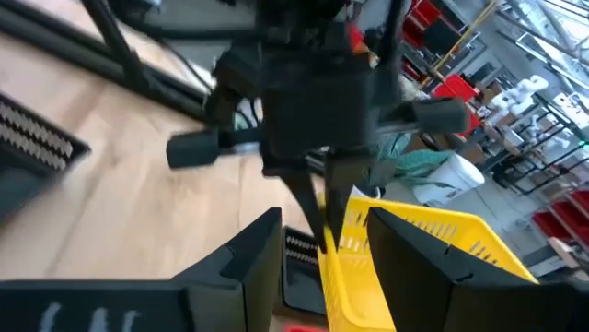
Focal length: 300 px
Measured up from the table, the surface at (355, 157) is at 26.6 centimeters.
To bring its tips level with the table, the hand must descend 27.3 centimeters.
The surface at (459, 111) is 31.7 centimeters above the table.
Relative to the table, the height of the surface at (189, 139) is 22.0 centimeters.
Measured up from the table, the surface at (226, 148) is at 21.6 centimeters.
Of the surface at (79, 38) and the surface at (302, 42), the surface at (302, 42) is higher.
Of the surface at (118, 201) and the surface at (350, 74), the surface at (350, 74) is higher.
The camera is 34.0 centimeters above the table.
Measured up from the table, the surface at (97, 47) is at 1.9 centimeters.
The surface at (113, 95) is 0.0 centimeters above the table.
